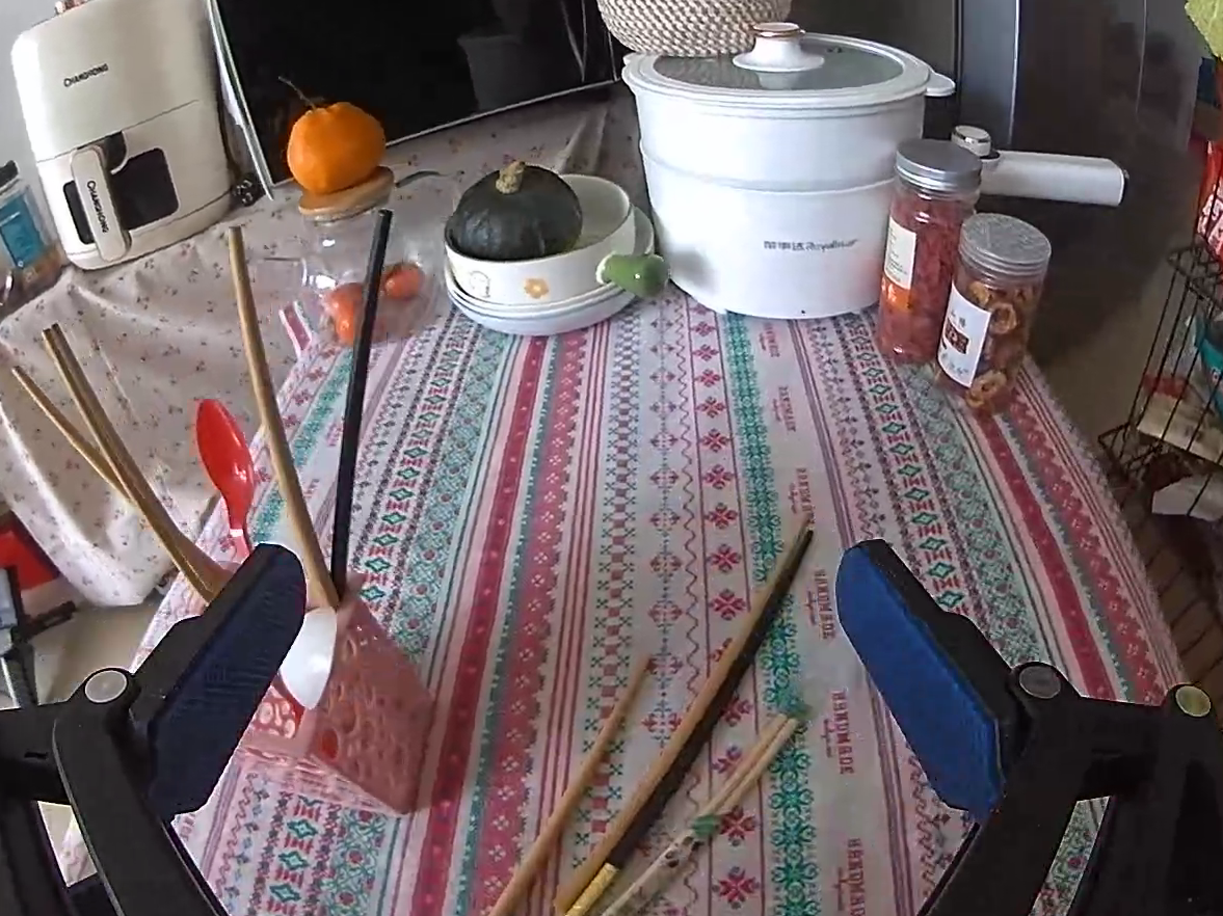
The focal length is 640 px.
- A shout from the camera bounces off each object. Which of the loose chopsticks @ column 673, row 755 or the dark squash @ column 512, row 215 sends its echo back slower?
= the dark squash
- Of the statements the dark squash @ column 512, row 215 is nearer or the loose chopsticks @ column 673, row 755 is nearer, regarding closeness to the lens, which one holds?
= the loose chopsticks is nearer
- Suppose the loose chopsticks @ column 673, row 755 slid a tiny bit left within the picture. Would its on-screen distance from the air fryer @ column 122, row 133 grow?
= no
